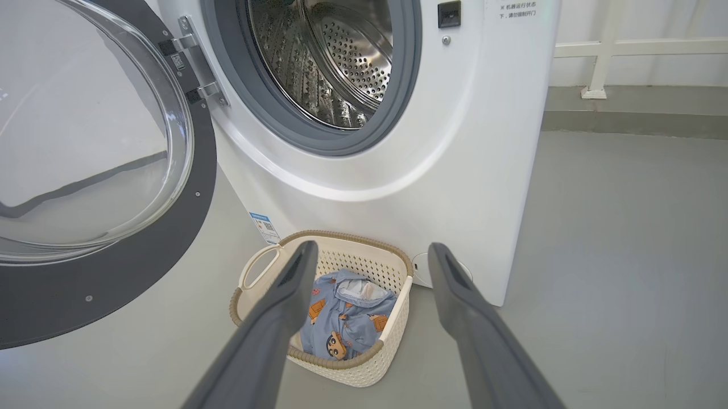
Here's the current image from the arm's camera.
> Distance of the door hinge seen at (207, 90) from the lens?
around 17.2 inches
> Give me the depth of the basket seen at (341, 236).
around 20.6 inches
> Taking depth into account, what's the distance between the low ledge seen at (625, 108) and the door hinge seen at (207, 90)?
around 42.0 inches
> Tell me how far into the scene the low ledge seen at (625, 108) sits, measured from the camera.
around 30.5 inches
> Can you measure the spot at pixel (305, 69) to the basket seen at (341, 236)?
around 12.6 inches
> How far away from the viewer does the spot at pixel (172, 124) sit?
around 16.4 inches
